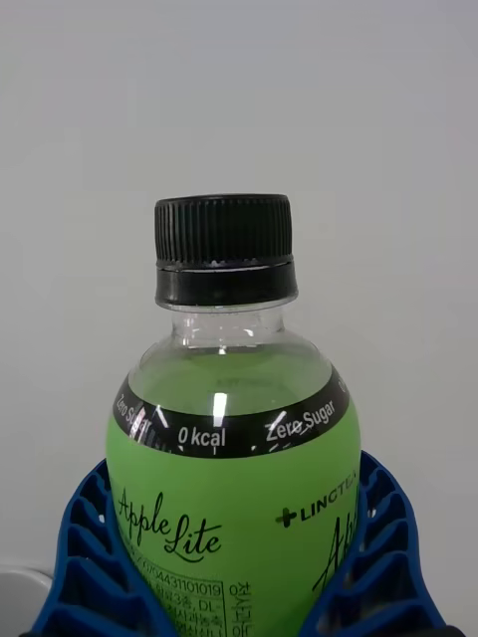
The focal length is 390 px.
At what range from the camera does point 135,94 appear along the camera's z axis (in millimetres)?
215

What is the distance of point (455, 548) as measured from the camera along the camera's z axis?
0.221 meters

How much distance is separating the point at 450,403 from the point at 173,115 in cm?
22.0

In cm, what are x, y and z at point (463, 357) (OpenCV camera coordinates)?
(12.3, 2.1, 21.1)

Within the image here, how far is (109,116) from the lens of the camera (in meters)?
0.219

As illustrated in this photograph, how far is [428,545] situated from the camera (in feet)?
0.735

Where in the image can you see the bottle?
(233, 468)

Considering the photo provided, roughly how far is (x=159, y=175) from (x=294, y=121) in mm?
79

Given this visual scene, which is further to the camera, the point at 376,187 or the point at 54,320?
the point at 54,320

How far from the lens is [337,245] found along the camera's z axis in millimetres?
211

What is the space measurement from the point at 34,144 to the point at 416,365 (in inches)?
9.87

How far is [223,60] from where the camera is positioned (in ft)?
0.677

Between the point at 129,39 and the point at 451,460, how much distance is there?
0.294 meters

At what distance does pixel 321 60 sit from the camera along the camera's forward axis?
0.655 ft

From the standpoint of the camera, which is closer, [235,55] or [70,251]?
[235,55]

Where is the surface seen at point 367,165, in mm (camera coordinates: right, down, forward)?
(68, -80, 203)

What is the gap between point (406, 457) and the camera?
8.68 inches
